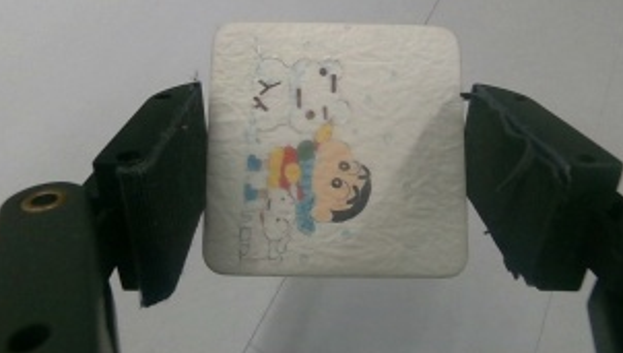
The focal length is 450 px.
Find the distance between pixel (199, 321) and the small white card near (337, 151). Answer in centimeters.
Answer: They're about 10.8 cm apart.
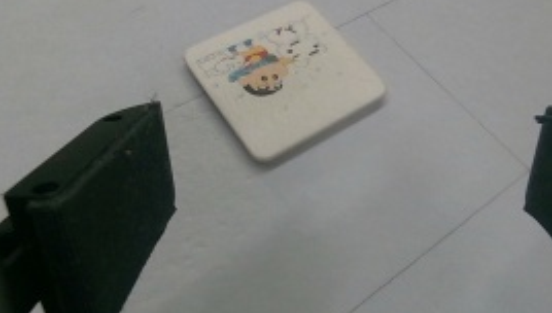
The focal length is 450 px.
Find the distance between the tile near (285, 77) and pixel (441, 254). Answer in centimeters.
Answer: They're about 8.2 cm apart.
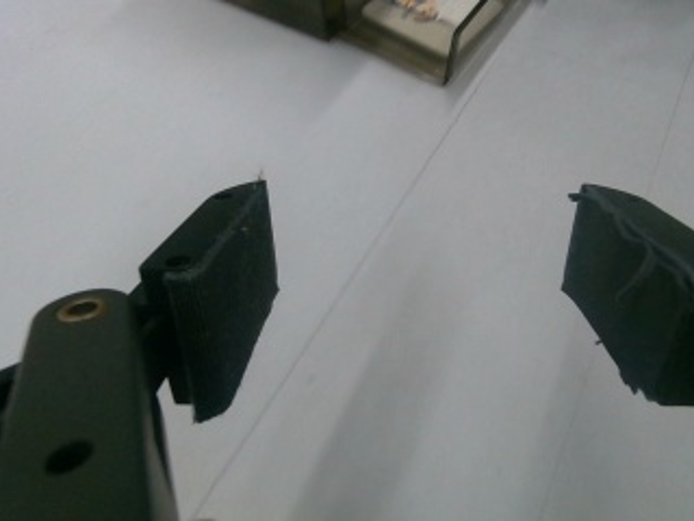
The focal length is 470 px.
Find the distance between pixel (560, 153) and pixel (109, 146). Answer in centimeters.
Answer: They're about 20.9 cm apart.
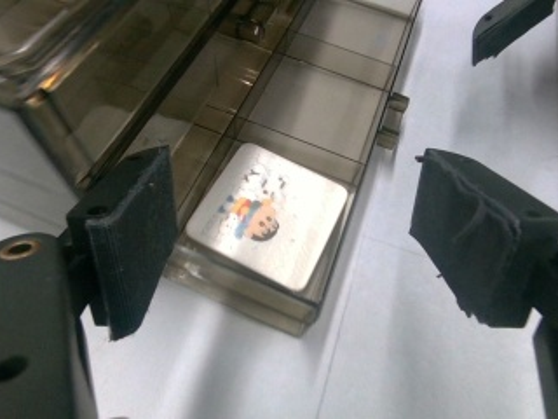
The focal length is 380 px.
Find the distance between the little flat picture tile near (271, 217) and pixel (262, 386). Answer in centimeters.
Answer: They're about 6.9 cm apart.
